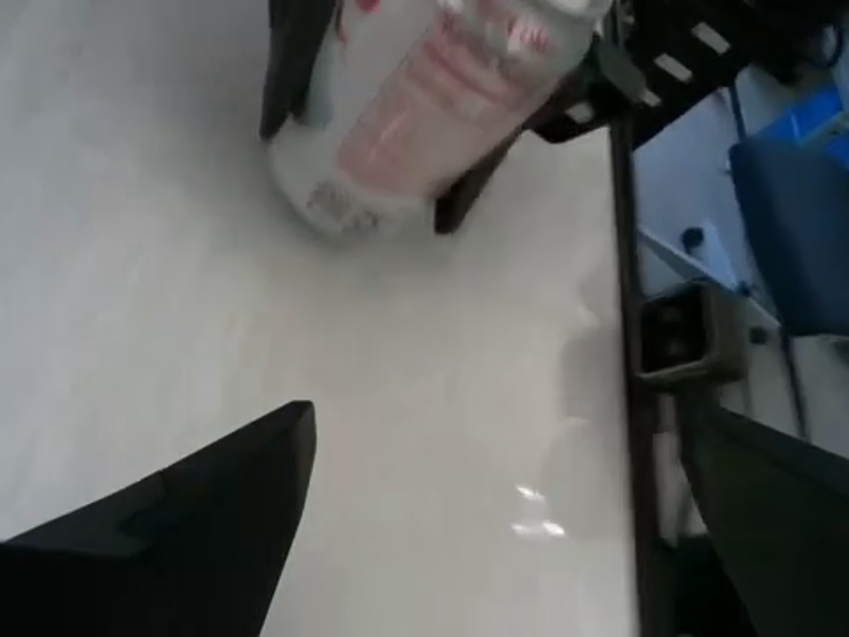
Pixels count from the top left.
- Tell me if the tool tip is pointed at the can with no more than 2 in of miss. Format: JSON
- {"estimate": false}
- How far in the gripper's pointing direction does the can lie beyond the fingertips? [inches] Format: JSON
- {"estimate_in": 2.9}
